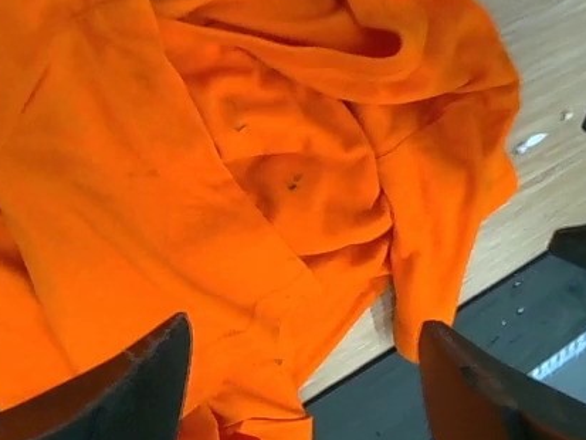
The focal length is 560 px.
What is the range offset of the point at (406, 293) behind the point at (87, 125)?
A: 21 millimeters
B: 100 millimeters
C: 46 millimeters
B
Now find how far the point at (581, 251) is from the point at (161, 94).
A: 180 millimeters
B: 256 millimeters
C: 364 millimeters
A
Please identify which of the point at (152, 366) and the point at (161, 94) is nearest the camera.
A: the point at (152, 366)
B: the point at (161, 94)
A
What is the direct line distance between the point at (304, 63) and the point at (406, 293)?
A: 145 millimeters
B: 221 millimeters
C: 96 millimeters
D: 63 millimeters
A
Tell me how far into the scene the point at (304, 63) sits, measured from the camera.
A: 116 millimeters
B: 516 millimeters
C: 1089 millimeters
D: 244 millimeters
D
